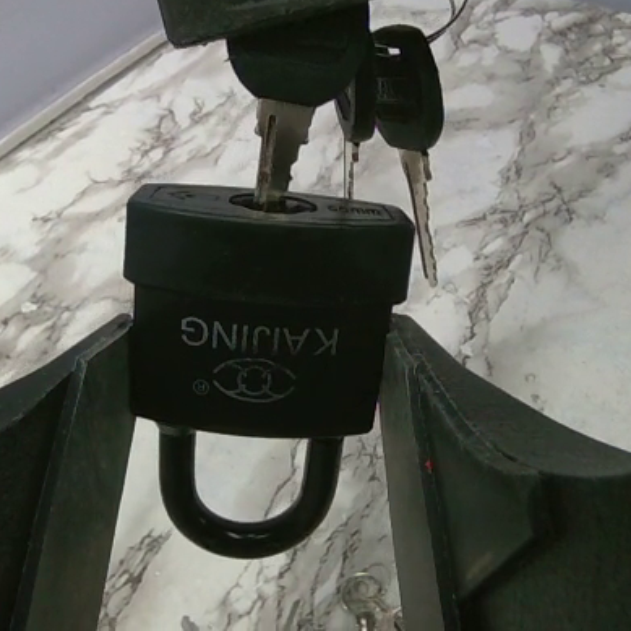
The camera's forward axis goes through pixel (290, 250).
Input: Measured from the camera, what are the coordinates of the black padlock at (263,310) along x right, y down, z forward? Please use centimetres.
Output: (-0.5, 1.2, 12.4)
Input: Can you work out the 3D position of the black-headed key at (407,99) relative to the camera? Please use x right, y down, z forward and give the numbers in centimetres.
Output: (2.6, -3.3, 13.8)
